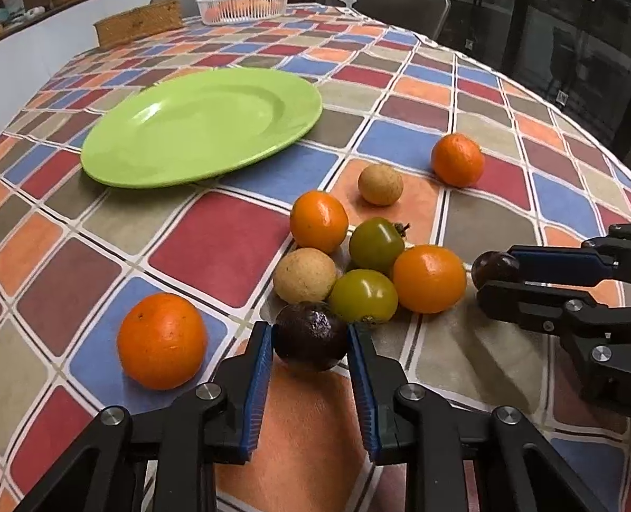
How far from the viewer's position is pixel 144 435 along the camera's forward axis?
6.4 centimetres

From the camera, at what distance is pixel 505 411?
2.60 inches

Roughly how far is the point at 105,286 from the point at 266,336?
0.111 metres

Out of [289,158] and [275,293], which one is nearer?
[275,293]

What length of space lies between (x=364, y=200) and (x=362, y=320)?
9.6 centimetres

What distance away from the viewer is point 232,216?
19.2 cm

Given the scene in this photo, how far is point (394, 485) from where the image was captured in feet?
0.331

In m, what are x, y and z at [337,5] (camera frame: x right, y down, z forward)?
(0.159, -1.700, 1.724)

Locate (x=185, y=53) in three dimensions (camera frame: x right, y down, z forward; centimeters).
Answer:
(-23.3, -36.2, 46.6)

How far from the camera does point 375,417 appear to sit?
74mm

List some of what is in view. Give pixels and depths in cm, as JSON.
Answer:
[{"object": "dark round fruit", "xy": [311, 337], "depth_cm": 11.2}, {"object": "green plate", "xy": [203, 125], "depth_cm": 26.0}]

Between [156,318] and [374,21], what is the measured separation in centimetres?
86.8

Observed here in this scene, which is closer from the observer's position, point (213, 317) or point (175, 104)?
point (213, 317)

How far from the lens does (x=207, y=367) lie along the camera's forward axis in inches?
5.21

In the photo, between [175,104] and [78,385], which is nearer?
[78,385]

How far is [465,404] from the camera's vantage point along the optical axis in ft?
0.397

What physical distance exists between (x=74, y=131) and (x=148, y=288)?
0.292 m

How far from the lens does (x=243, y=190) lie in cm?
20.7
